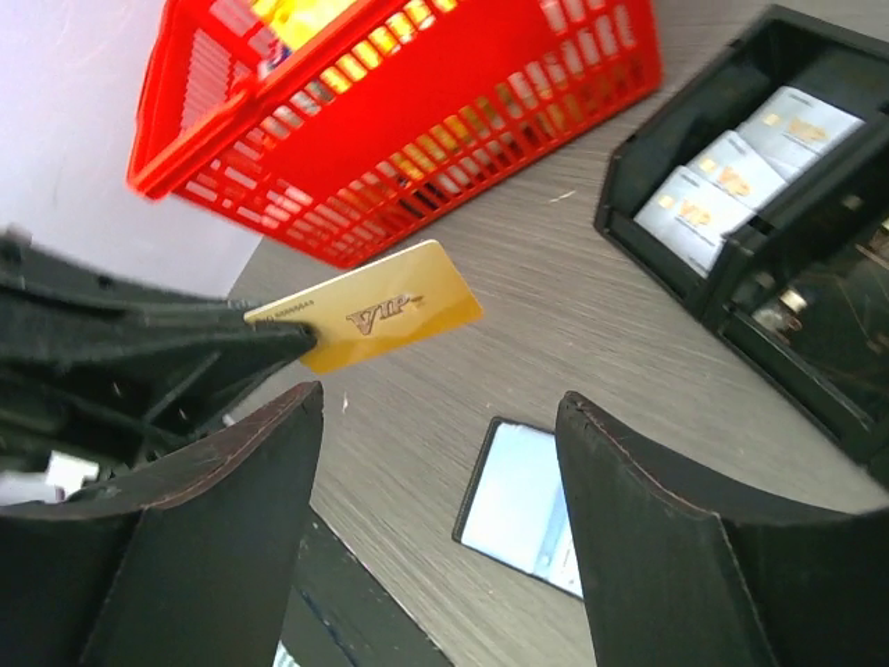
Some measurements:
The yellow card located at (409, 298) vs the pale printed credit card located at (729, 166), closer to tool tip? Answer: the yellow card
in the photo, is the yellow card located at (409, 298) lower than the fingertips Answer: no
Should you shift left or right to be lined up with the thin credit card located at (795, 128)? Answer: right
